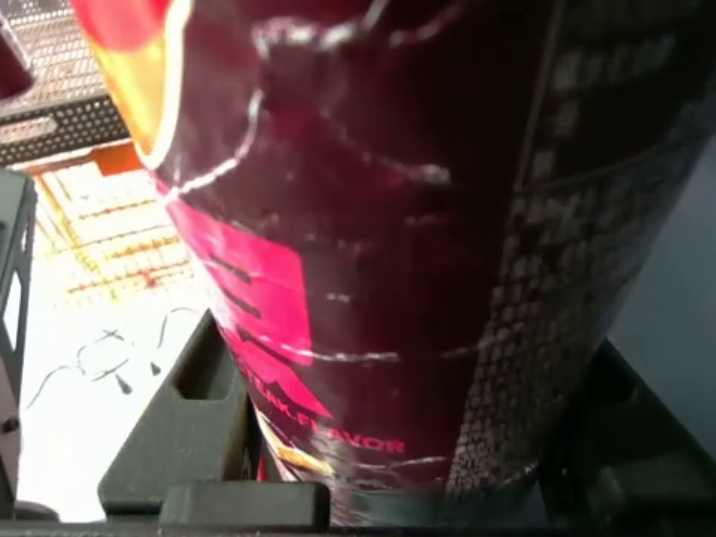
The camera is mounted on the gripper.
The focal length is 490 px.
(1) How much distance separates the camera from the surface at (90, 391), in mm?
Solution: 1256mm.
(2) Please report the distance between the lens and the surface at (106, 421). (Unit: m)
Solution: 1.198m.
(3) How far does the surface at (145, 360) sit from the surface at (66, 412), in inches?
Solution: 8.7in.
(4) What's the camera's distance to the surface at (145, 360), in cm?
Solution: 129.6cm.
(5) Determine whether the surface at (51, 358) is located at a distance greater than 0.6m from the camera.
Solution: Yes.
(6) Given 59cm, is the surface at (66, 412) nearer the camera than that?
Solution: No.
